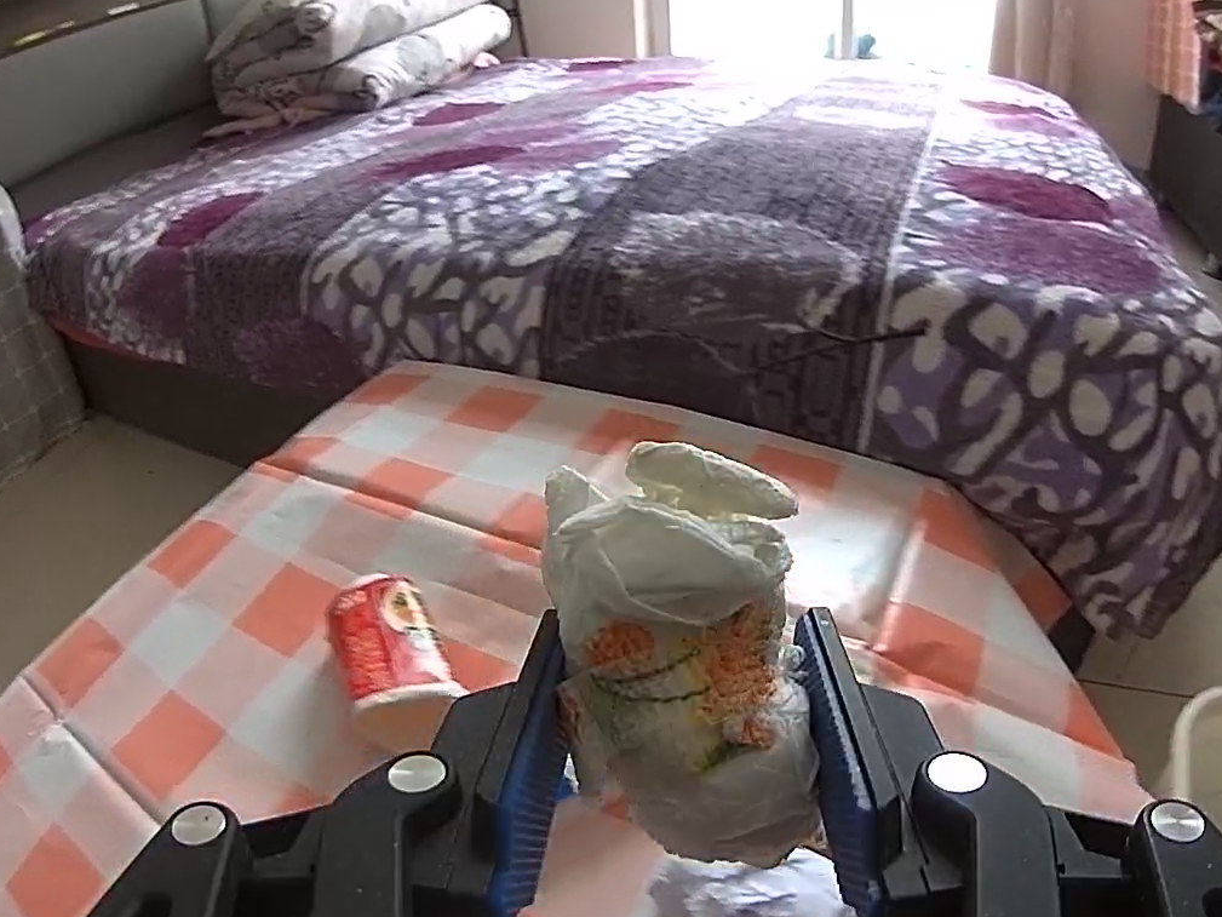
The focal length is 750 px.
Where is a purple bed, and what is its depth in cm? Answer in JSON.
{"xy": [703, 228], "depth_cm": 59.3}
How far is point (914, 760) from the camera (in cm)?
7.9
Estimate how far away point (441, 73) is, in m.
1.60
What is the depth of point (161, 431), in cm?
100.2
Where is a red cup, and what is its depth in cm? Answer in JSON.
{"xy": [390, 655], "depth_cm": 30.9}
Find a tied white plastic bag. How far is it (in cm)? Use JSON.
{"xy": [682, 680], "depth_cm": 9.3}
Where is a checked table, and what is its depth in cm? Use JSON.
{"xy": [156, 665], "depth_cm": 34.2}
